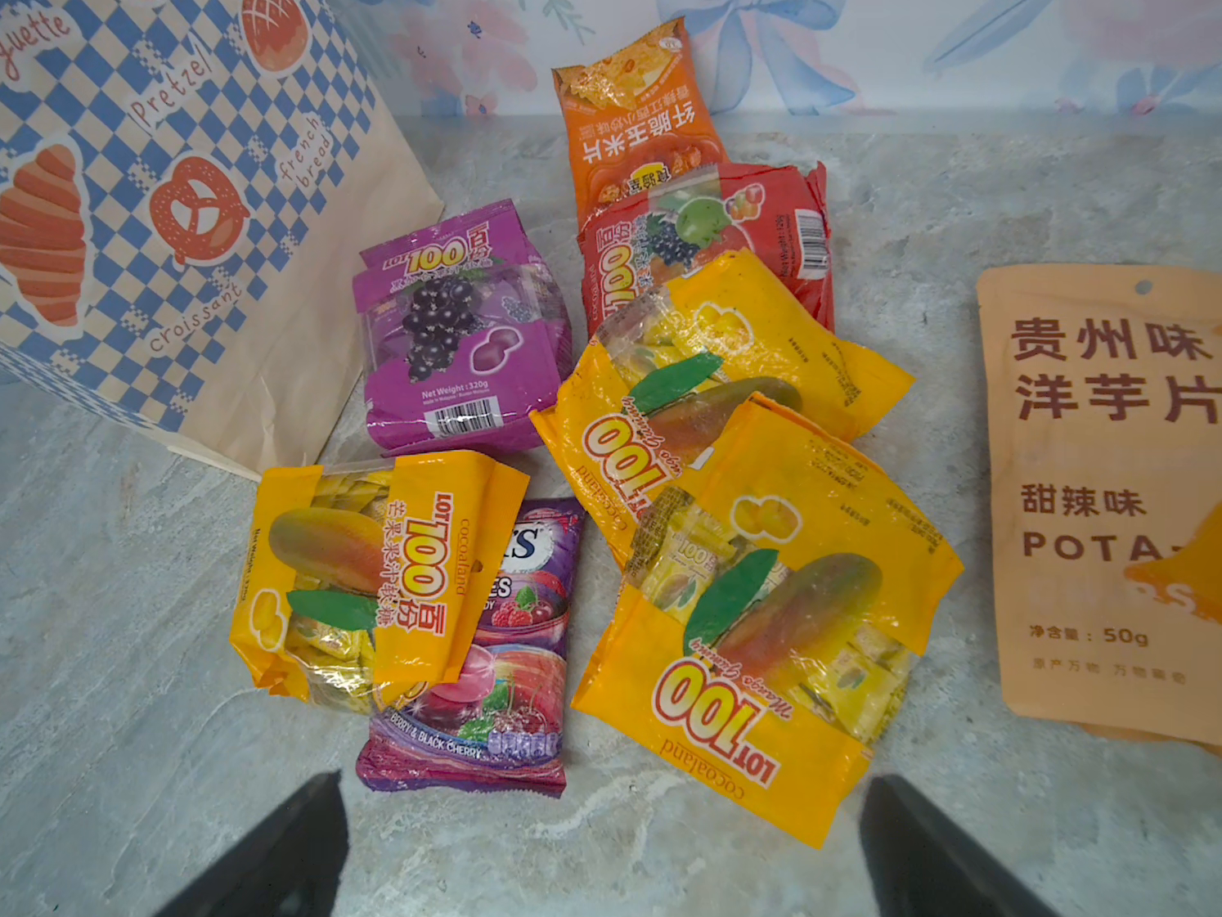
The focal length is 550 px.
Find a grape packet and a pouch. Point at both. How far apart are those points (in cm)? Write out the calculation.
Grape packet: at (457, 341), depth ≈ 36.9 cm
Pouch: at (1165, 492), depth ≈ 27.3 cm
Difference in the image plane ≈ 39.1 cm
Depth difference = 36.9 - 27.3 = 9.6 cm
Straight-line distance = √(difference in the image plane² + depth difference²) = √(39.1² + 9.6²) = 40.3 cm
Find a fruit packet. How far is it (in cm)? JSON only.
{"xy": [711, 231], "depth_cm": 36.2}
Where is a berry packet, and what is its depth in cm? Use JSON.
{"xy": [490, 681], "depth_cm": 31.7}
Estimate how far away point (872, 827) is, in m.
0.094
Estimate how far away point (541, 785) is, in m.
0.299
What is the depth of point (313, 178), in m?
0.379
